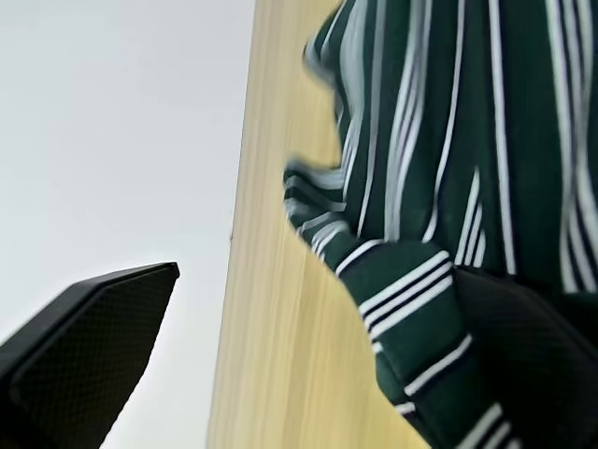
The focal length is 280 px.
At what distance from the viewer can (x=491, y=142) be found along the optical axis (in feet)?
0.31

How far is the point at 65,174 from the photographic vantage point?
52.1cm

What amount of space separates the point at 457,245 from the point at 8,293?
29.14 inches

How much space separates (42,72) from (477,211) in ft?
2.32

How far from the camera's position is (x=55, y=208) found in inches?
20.63

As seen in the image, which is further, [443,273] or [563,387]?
[443,273]

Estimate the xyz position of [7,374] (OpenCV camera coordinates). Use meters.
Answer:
(-0.045, 0.020, 0.042)

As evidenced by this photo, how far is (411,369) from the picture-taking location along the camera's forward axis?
0.339ft

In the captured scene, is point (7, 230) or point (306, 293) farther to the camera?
point (7, 230)

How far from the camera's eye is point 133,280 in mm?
72

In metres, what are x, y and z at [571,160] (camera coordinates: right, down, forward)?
(0.071, -0.022, 0.074)

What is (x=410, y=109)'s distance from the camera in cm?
13.1

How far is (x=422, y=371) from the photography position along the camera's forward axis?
3.97 inches

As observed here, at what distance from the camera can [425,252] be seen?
0.11 m

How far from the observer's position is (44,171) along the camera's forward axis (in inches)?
20.07

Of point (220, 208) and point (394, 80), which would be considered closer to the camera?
point (394, 80)

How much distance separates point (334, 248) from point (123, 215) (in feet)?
1.83

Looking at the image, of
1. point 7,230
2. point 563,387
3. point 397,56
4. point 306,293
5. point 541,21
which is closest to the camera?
point 563,387

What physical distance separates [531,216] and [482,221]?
1.5cm

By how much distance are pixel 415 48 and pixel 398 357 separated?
137 millimetres

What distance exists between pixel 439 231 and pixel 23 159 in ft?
2.25

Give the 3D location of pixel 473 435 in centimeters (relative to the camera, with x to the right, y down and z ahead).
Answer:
(5.4, 6.1, 8.9)

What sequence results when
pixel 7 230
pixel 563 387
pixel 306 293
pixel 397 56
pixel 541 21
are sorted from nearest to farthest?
1. pixel 563 387
2. pixel 541 21
3. pixel 397 56
4. pixel 306 293
5. pixel 7 230
